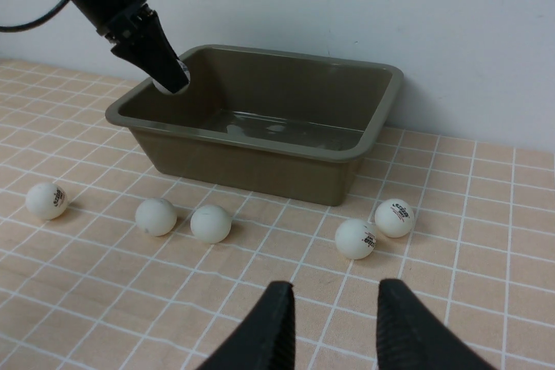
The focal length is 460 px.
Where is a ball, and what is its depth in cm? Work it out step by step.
Position in the image: (355, 238)
Opposite edges: (334, 239), (375, 239)
Span in pixels = 375 - 334 = 41 px
Real span ≈ 4.0 cm
Distance = focal length × real span / span in pixels = 460 × 4.0 / 41 = 44.9 cm
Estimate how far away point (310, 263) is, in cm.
46.1
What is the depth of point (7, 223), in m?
0.532
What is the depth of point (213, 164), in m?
0.532
